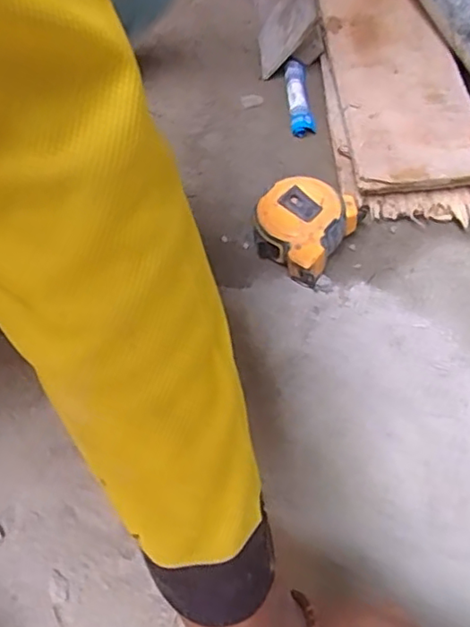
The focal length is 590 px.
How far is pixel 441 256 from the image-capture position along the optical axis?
50.8 cm

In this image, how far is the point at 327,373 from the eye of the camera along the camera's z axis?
0.458 metres

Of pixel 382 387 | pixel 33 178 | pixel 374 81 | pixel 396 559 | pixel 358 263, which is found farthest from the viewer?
pixel 374 81

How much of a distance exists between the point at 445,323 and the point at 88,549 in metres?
0.312

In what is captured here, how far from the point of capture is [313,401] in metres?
0.447

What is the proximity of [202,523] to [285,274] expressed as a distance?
305 mm

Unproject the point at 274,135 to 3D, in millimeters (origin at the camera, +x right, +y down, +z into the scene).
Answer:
(39, -179, 580)

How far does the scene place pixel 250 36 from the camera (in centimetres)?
63.9

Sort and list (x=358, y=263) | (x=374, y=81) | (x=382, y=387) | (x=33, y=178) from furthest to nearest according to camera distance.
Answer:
(x=374, y=81), (x=358, y=263), (x=382, y=387), (x=33, y=178)

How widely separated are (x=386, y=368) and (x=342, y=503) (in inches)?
4.16

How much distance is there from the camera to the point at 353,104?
54.5 cm

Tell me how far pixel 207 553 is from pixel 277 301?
0.284 metres

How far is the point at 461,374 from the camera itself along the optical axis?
0.459m

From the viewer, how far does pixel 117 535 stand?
409mm

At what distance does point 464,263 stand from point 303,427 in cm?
20.2

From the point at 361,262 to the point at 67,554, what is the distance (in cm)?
31.6

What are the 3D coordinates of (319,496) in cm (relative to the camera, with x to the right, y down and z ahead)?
(5.8, 12.5, 42.0)

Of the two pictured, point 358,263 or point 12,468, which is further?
point 358,263

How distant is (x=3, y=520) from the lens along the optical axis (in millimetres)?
413

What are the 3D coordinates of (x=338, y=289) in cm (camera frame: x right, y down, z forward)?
(8.5, -2.1, 48.9)

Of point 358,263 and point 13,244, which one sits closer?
point 13,244

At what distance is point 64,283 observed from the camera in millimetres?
171

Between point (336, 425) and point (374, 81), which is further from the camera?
point (374, 81)
